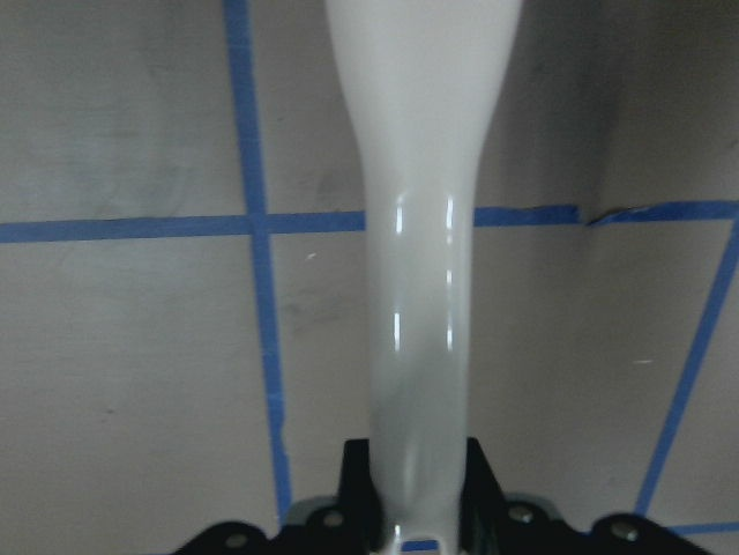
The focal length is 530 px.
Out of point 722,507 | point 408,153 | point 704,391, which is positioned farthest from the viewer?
point 722,507

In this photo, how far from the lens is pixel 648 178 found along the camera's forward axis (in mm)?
249

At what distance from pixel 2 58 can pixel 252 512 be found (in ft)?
0.92

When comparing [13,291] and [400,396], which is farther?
[13,291]

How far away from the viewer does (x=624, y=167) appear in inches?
9.68

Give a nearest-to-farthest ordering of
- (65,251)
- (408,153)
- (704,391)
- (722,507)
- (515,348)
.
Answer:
(408,153), (65,251), (515,348), (704,391), (722,507)

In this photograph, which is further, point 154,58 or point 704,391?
point 704,391

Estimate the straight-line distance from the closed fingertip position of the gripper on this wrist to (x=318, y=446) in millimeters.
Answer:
169

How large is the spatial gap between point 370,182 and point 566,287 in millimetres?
183

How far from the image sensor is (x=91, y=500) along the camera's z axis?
0.33 meters

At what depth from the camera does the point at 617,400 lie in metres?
0.31

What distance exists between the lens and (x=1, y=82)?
0.21m

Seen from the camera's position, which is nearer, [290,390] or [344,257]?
[344,257]

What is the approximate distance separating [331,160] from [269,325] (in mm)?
93

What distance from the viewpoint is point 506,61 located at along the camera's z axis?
0.12m

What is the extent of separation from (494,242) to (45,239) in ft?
0.69

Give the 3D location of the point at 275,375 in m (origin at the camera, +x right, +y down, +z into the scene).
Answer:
(-0.055, 0.055, 0.290)

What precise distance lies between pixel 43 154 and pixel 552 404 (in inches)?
11.38

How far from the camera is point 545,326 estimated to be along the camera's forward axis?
28.6cm

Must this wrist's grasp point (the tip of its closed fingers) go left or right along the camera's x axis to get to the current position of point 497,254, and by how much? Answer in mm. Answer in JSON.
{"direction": "right", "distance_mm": 49}

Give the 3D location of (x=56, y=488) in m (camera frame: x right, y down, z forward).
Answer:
(-0.194, 0.130, 0.321)

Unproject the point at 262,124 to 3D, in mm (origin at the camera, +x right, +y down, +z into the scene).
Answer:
(-49, -64, 227)

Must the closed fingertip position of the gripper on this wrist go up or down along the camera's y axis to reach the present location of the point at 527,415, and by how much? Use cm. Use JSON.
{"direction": "down", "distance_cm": 2.3}

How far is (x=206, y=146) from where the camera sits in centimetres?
23.0

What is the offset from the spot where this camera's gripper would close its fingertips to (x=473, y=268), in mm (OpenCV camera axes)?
(38, -63, 107)

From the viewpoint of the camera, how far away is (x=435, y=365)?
0.412 ft

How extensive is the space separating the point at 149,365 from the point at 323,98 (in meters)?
0.17
